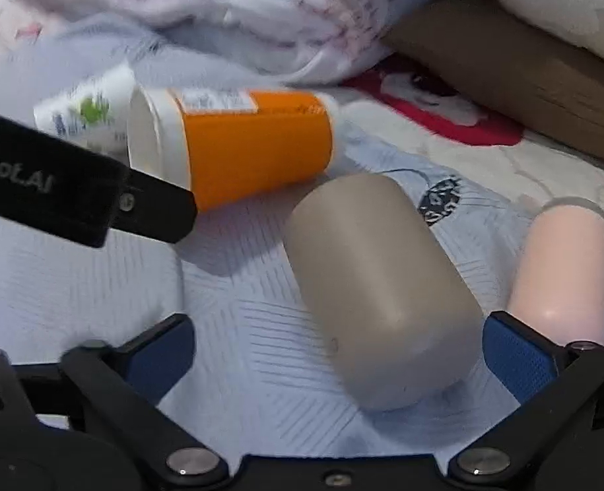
Would you say the point at (234,133) or the point at (26,23) is farther from the camera?
=> point at (26,23)
Could you work out the distance between the point at (482,406) and the point at (433,152) (metres)? Leave out the unit.
=> 0.255
the point at (294,410) vs the orange cup at (241,146), which is further away
=> orange cup at (241,146)
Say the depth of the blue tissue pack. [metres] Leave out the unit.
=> Not in frame
Locate a taupe cup with one point.
=> (377,284)
Is a pink cup in the frame? Yes or no?
=> Yes
